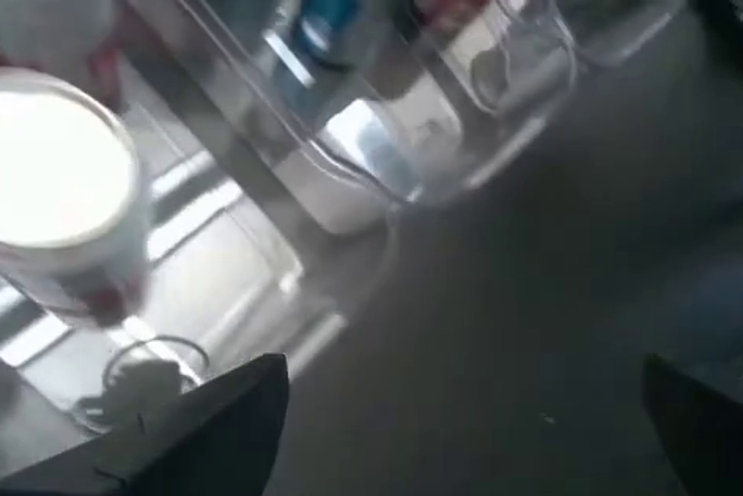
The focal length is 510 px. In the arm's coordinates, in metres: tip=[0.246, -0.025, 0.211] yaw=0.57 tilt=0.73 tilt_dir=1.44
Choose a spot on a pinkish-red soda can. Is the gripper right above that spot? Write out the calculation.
Pinkish-red soda can: at (48, 37)
Where the gripper would land: (252, 385)
Gap right in the picture ≈ -0.102 m
Gap up in the picture ≈ 0.134 m
Picture right, in the arm's axes = (cos(yaw), sin(yaw)) = (cos(0.57), sin(0.57)) = (0.842, 0.540)
Picture up, in the arm's axes = (-sin(yaw), cos(yaw)) = (-0.540, 0.842)
Move = gap right × picture right + gap up × picture up = -0.102 × (0.842, 0.540) + 0.134 × (-0.540, 0.842) = (-0.158, 0.058) m
New position = tip + move = (0.246, -0.025) + (-0.158, 0.058) = (0.088, 0.033) m
Length of the move = √((-0.158)² + 0.058²) = 0.168 m
Lined up (within 0.02 m)? 0.168 ≥ 0.02, so no
